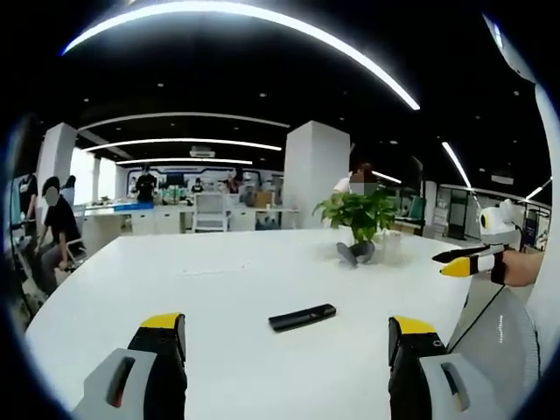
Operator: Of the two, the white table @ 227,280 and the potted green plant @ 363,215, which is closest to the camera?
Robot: white table
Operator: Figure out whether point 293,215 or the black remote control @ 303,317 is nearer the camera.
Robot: black remote control @ 303,317
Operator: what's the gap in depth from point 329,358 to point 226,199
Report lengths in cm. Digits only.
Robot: 207.0
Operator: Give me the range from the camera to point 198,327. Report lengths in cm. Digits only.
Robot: 28.8
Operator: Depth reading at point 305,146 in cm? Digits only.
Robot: 320.1
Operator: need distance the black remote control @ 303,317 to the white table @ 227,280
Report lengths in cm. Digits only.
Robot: 26.6
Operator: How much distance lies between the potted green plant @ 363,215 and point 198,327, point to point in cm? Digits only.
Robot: 69.6
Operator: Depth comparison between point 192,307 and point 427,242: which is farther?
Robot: point 427,242
